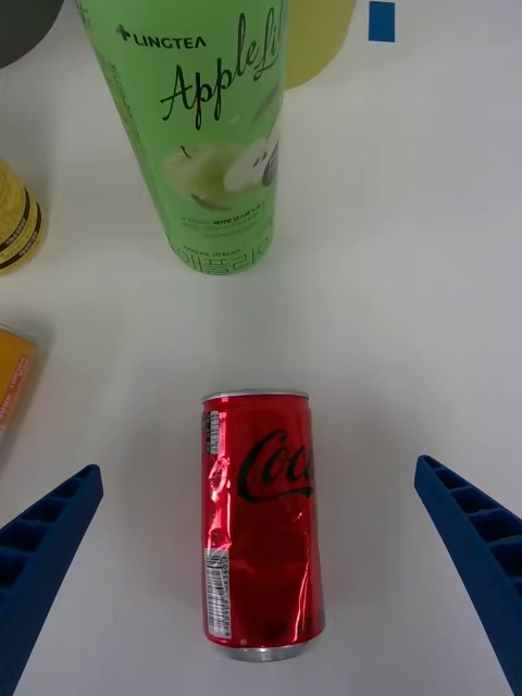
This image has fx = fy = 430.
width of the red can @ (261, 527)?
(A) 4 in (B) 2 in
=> (B)
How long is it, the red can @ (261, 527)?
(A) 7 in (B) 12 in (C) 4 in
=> (C)
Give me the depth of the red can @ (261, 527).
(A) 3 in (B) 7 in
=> (B)
